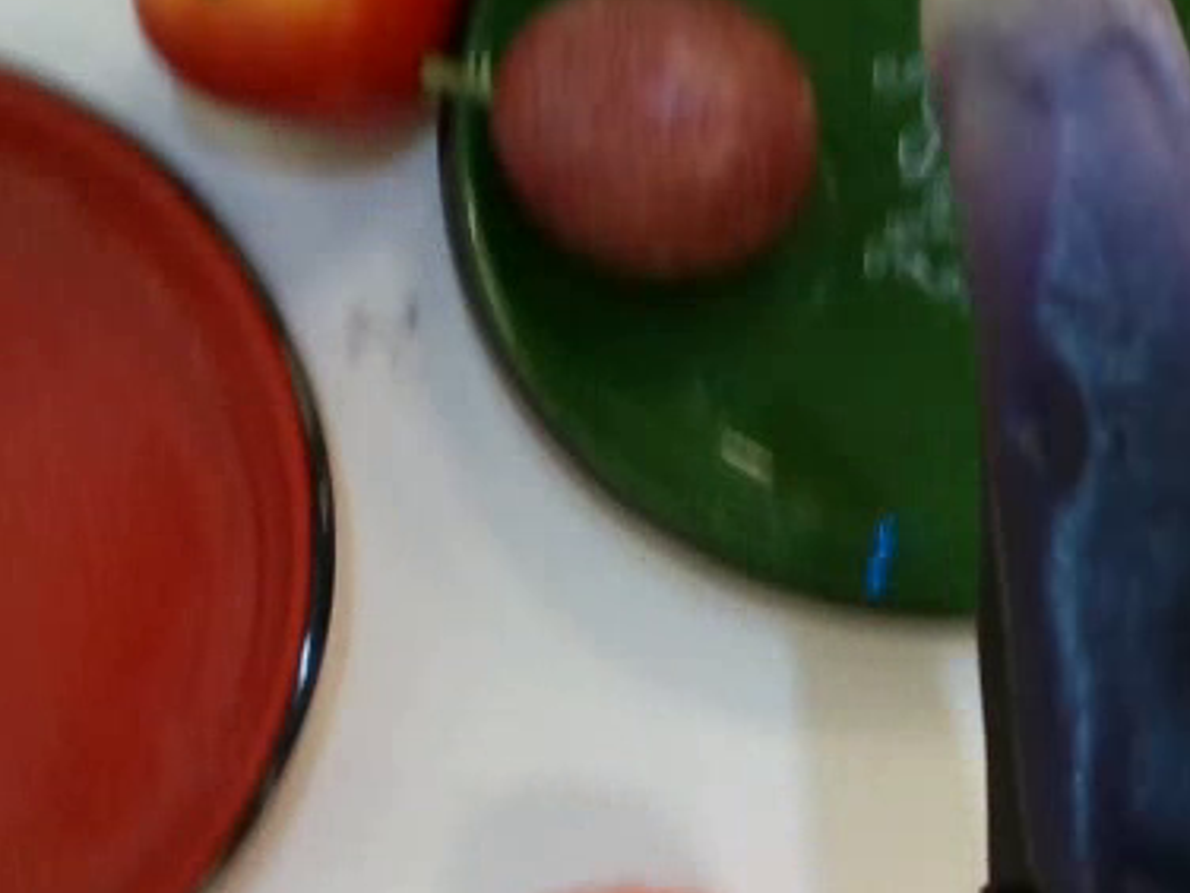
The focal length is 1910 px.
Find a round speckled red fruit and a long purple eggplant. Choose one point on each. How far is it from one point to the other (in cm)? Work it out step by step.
Round speckled red fruit: at (653, 128), depth ≈ 38.4 cm
Long purple eggplant: at (1182, 707), depth ≈ 16.2 cm
Offset in the image plane ≈ 12.9 cm
Depth offset = 38.4 − 16.2 = 22.2 cm
Straight-line distance = √(offset in the image plane² + depth offset²) = √(12.9² + 22.2²) = 25.7 cm
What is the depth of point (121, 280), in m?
0.445
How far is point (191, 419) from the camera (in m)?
0.442
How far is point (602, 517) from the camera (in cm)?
43.5
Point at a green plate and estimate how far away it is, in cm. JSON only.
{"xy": [773, 413], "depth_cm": 43.1}
